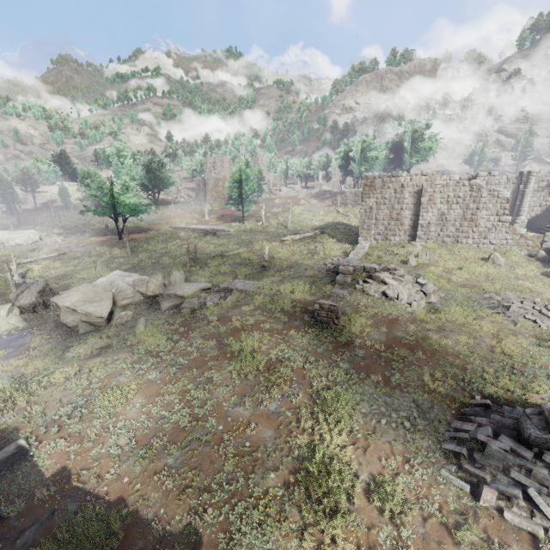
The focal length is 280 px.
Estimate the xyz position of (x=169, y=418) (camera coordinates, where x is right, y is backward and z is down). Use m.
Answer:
(-3.62, -9.46, 4.92)

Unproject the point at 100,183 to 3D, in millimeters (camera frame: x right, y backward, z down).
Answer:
(-26411, -41531, -13822)

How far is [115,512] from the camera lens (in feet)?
23.2

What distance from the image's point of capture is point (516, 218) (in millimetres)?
28672

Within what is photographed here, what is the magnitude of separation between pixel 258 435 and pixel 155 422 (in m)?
3.47

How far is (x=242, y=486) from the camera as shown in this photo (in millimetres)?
7465

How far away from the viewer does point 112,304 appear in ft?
57.6

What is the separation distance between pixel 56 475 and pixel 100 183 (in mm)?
43874

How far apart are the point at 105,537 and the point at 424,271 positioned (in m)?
19.4

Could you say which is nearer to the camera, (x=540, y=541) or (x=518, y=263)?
(x=540, y=541)

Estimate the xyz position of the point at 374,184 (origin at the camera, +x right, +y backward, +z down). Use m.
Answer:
(9.01, -24.97, -8.23)

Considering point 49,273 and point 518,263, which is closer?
point 518,263

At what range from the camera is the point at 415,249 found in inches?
880

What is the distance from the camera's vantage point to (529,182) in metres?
27.5

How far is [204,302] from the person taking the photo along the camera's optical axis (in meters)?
17.8

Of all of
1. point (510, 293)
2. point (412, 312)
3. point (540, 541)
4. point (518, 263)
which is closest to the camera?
point (540, 541)

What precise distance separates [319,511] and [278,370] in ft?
16.3

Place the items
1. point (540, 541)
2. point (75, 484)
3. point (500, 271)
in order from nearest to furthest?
point (540, 541) < point (75, 484) < point (500, 271)

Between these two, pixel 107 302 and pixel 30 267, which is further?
pixel 30 267

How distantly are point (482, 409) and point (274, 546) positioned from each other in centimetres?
764

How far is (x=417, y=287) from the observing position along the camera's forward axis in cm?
1584

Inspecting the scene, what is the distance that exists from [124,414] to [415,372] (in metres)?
11.0

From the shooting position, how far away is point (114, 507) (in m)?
7.17
